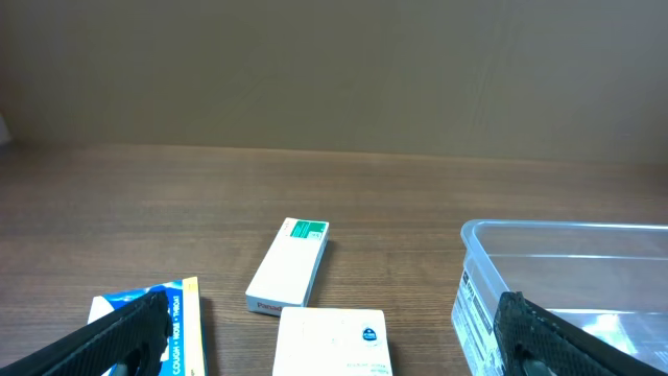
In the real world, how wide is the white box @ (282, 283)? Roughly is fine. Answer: Approx. 51 millimeters.
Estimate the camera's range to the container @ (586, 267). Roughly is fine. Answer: Approx. 297 millimeters.
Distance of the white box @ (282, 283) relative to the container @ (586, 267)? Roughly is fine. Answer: Approx. 270 millimeters.
